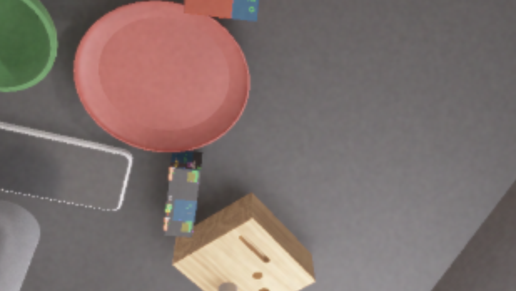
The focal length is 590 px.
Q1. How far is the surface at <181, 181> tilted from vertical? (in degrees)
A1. 90

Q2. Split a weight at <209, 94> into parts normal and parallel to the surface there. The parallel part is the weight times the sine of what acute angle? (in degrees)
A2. 0

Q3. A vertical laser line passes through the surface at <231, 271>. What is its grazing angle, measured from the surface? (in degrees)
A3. 90

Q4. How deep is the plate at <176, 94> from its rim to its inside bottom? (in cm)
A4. 1.1

